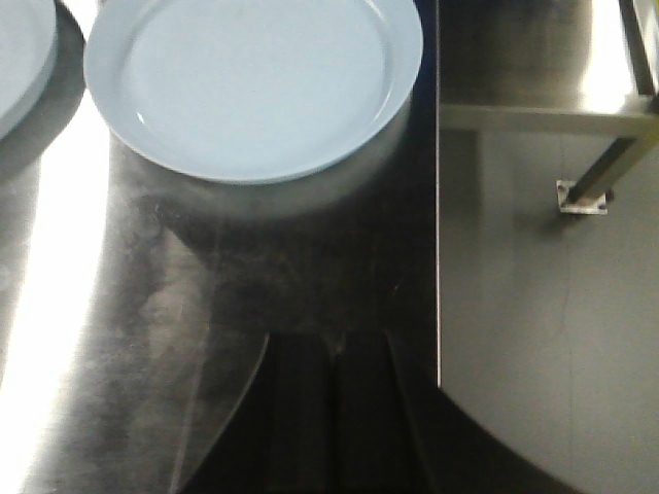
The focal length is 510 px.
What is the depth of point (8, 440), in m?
0.220
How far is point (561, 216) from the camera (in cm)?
107.7
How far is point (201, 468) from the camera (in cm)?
6.9
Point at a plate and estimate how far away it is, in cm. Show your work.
Pixel: (234, 92)
Endpoints: (91, 91), (410, 91)
Apparent span = 410 − 91 = 319 px
Physical span ≈ 17.3 cm
Depth = focal length × physical span / apparent span = 510 × 17.3 / 319 = 27.7 cm
